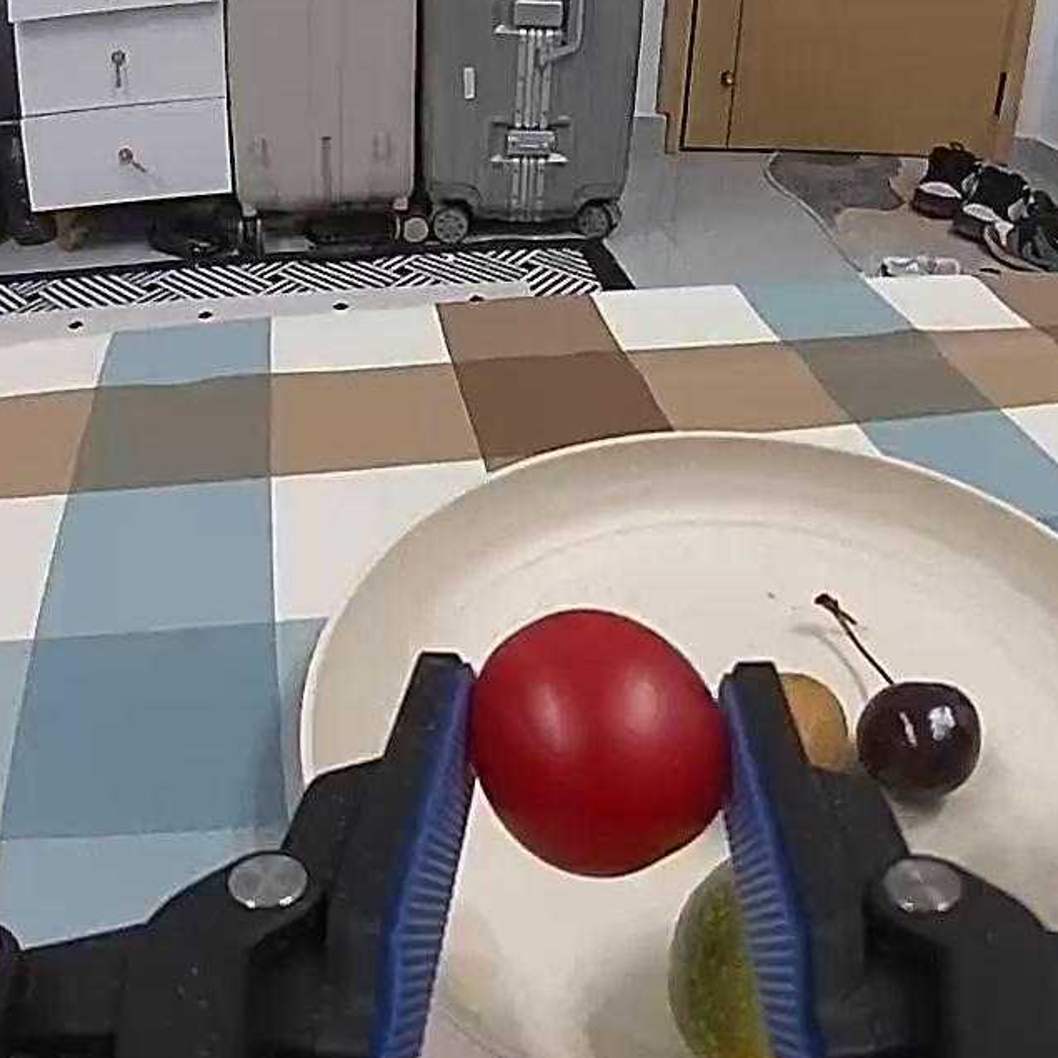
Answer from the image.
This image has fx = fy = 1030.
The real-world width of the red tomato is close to 2.7 centimeters.
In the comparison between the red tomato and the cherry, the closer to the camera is the red tomato.
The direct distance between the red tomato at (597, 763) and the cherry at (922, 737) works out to 11.6 centimeters.
